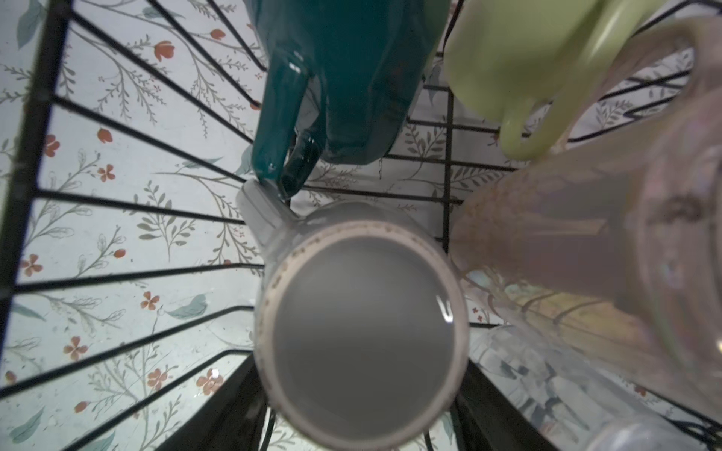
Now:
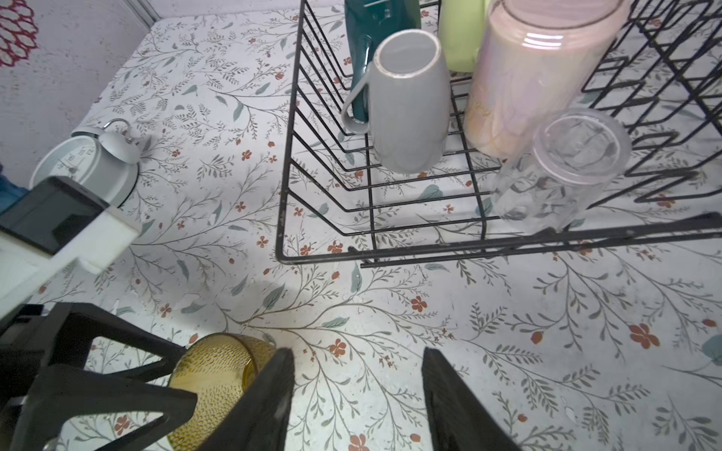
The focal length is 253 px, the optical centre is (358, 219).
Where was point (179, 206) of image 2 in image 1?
out of view
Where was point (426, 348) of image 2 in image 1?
moved
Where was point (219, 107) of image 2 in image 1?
out of view
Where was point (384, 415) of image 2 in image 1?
out of view
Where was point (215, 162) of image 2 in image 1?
out of view
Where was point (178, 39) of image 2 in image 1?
out of view
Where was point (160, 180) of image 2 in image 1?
out of view
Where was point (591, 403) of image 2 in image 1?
out of view
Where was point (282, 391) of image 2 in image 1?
on the gripper
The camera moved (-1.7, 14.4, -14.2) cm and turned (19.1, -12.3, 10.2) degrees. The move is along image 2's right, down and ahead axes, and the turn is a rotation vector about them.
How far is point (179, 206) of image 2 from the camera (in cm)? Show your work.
In image 1: out of view, so can't triangulate
Estimated depth ≈ 35.3 cm
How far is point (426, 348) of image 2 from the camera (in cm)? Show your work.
In image 1: it moved, so can't triangulate
Estimated depth ≈ 9.8 cm
